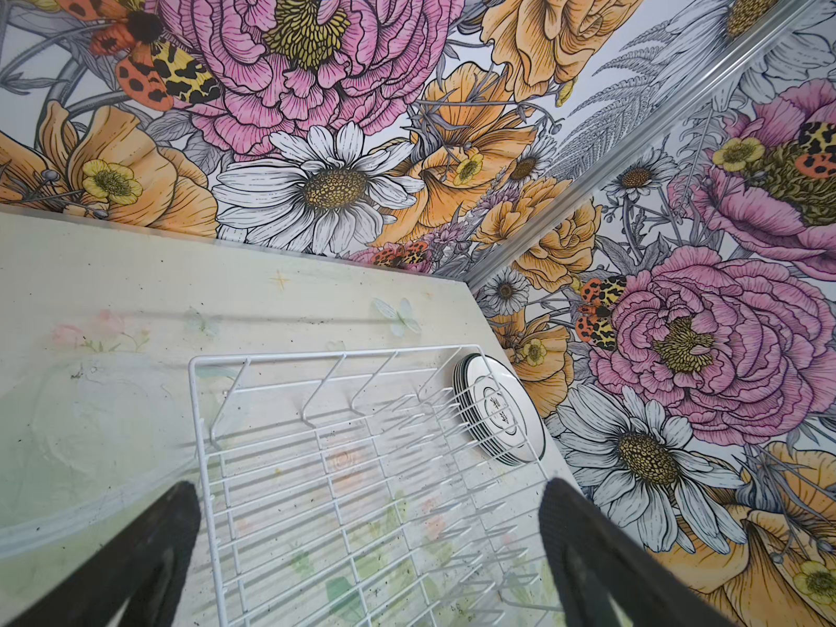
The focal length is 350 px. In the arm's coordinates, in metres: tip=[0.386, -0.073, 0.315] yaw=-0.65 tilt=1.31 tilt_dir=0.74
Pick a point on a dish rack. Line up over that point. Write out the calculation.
Dish rack: at (369, 521)
Going straight down, the gripper lands at: (145, 626)
Error right in the image ≈ 0.208 m
Error up in the image ≈ 0.098 m
Image right, in the arm's axes = (cos(yaw), sin(yaw)) = (cos(-0.65), sin(-0.65)) = (0.796, -0.605)
Image up, in the arm's axes = (-sin(yaw), cos(yaw)) = (0.605, 0.796)
Move = error right × image right + error up × image up = 0.208 × (0.796, -0.605) + 0.098 × (0.605, 0.796) = (0.225, -0.048) m
New position = tip + move = (0.386, -0.073) + (0.225, -0.048) = (0.611, -0.121) m
Distance to move = √(0.225² + (-0.048)²) = 0.230 m
Lined up to begin with (within 0.02 m)? 0.230 ≥ 0.02, so no
